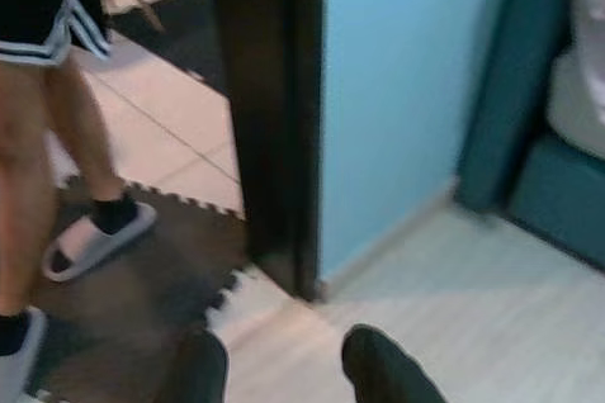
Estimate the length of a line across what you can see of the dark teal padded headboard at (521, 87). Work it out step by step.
True span ≈ 10.0 cm
Opposite edges: (485, 77), (545, 94)
Apparent span = √((545 − 485)² + (94 − 77)²) = 62 px
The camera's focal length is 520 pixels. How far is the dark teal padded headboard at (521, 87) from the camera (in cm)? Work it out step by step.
Distance from the camera = focal length × true span / apparent span = 520 × 10.0 / 62 = 83.9 cm
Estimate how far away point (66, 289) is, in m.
1.031
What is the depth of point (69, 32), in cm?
66.0
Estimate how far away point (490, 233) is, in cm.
106.4
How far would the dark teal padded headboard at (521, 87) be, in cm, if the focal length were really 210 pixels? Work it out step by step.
Distance from the camera = focal length × true span / apparent span = 210 × 10.0 / 62 = 33.9 cm
